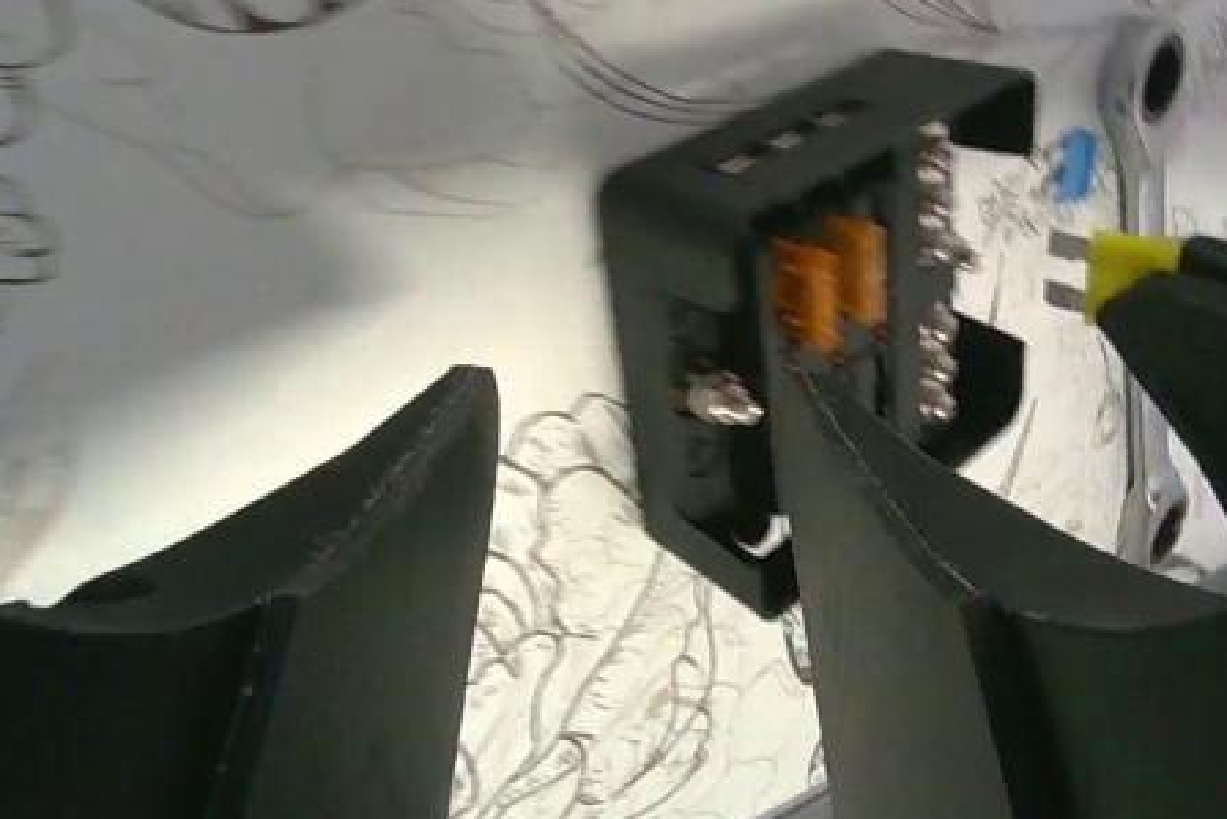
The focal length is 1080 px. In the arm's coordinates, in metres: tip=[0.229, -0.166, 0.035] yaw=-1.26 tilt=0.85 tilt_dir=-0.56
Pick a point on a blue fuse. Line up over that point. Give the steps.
Blue fuse: at (1074, 168)
Spot straight below the gripper: (463, 311)
Gap right in the picture: about 0.194 m
Gap up in the picture: about -0.013 m, after correcting for the viewing angle (in raw pixels, the point is above the landing spot)
Picture right, in the arm's axes = (cos(yaw), sin(yaw)) = (cos(-1.26), sin(-1.26)) = (0.306, -0.952)
Picture up, in the arm's axes = (-sin(yaw), cos(yaw)) = (0.952, 0.306)
Move = gap right * picture right + gap up * picture up = 0.194 * (0.306, -0.952) + (-0.013) * (0.952, 0.306) = (0.047, -0.189) m
Target = tip + move = (0.229, -0.166) + (0.047, -0.189) = (0.276, -0.355) m
Length of the move = sqrt(0.047^2 + (-0.189)^2) = 0.195 m
Lined up before the move (within 0.02 m)? 0.195 >= 0.02, so no
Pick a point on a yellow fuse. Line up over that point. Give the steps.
Yellow fuse: at (855, 236)
Spot straight below the gripper: (463, 311)
Gap right in the picture: about 0.061 m
Gap up in the picture: about 0.007 m
Picture right, in the arm's axes = (cos(yaw), sin(yaw)) = (cos(-1.26), sin(-1.26)) = (0.306, -0.952)
Picture up, in the arm's axes = (-sin(yaw), cos(yaw)) = (0.952, 0.306)
Move = gap right * picture right + gap up * picture up = 0.061 * (0.306, -0.952) + 0.007 * (0.952, 0.306) = (0.025, -0.056) m
Target = tip + move = (0.229, -0.166) + (0.025, -0.056) = (0.254, -0.222) m
Length of the move = sqrt(0.025^2 + (-0.056)^2) = 0.061 m
Lined up before the move (within 0.02 m)? 0.061 >= 0.02, so no
